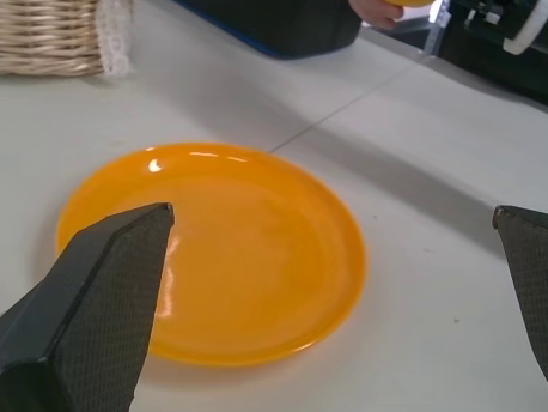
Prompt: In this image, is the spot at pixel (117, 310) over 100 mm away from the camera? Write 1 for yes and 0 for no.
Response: 0

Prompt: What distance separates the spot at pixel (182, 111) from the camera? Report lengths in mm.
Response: 433

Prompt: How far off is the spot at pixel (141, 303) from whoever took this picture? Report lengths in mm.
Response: 85

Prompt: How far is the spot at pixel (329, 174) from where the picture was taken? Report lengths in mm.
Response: 406

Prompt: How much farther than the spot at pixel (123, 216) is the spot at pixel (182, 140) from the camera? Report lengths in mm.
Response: 311

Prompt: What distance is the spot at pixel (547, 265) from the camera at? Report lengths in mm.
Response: 80

